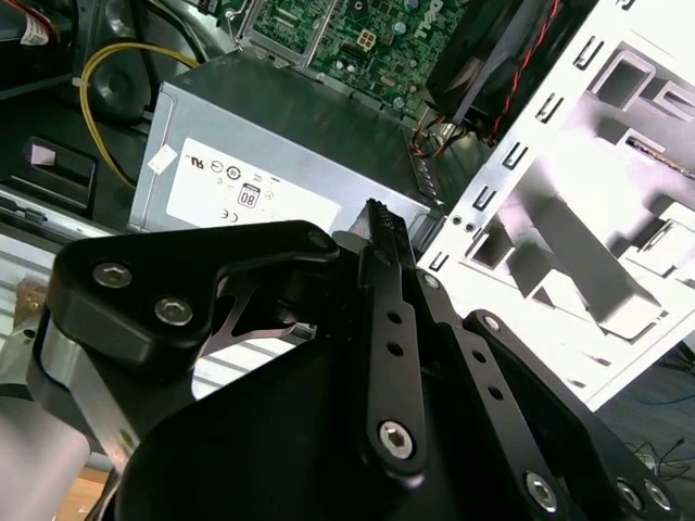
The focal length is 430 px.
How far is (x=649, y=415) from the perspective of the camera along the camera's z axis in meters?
1.814

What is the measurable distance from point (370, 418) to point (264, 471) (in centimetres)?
1.7

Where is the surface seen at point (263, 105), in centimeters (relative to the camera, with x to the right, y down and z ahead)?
(-4.2, -7.6, 21.7)

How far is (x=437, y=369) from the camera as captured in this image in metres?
0.098

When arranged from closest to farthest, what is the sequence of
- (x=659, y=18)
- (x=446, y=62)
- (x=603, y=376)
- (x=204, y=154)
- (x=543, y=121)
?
(x=543, y=121) → (x=204, y=154) → (x=446, y=62) → (x=659, y=18) → (x=603, y=376)

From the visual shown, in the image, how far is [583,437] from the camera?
86mm

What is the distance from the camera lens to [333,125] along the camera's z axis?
24.7 centimetres

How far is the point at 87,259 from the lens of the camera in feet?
0.251

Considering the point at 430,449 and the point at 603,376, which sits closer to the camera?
the point at 430,449

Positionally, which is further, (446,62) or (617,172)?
(617,172)

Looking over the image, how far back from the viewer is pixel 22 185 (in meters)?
0.208

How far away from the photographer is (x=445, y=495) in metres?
0.068

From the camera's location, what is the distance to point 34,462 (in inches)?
14.93

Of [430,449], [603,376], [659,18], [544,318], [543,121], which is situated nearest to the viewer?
[430,449]

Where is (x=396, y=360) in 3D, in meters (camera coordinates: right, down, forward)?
(0.010, 0.020, 0.081)

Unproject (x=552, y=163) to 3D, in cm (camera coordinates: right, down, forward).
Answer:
(16.9, -7.7, 35.1)

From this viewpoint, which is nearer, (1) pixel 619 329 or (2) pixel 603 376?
(1) pixel 619 329

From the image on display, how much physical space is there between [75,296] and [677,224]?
43.8cm

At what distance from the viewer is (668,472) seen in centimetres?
207.0

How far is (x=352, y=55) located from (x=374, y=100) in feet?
0.125

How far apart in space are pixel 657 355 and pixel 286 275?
1.693 feet

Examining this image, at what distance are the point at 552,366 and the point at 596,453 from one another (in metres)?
0.449

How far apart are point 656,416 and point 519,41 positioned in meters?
2.211
